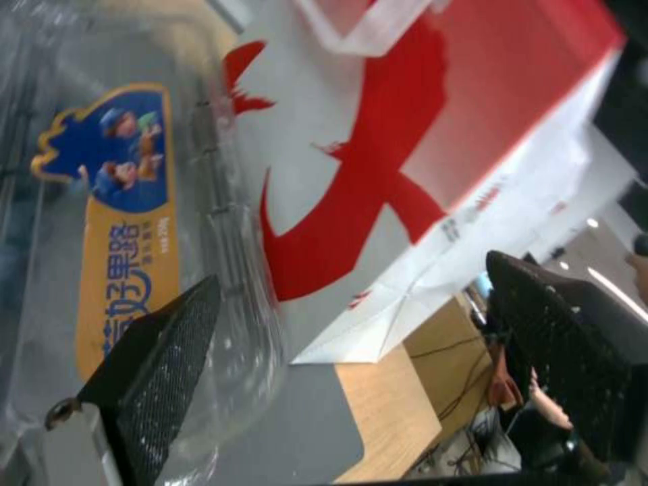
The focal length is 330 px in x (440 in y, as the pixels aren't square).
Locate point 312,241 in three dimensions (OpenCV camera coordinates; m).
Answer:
(-0.008, -0.003, 0.278)

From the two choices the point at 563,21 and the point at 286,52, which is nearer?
the point at 563,21

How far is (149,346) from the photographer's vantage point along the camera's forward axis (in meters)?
0.081

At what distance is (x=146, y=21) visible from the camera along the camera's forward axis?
0.344 meters

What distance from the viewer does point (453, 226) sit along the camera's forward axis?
9.93 inches

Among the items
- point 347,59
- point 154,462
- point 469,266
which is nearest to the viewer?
point 154,462

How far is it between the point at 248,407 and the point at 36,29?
9.39 inches

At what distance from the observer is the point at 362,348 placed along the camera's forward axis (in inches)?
13.95

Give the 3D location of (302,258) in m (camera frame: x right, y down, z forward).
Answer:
(-0.017, 0.008, 0.281)

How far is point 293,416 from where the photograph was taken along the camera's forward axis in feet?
0.800

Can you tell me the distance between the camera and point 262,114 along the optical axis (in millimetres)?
322

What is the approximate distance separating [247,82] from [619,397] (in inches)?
13.58

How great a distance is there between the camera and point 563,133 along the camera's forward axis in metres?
0.228

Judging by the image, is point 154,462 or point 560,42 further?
point 560,42

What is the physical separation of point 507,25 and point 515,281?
6.57 inches

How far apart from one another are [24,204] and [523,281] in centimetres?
21.8

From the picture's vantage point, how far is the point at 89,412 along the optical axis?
65 millimetres

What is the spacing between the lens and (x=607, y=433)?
70 millimetres

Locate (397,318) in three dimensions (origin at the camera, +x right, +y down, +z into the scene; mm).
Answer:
(86, 61, 372)

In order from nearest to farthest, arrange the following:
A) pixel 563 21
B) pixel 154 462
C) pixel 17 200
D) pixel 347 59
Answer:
pixel 154 462, pixel 17 200, pixel 563 21, pixel 347 59

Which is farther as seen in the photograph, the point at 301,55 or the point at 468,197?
the point at 301,55

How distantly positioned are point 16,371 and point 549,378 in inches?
7.44

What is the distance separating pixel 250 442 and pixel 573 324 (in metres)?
0.180
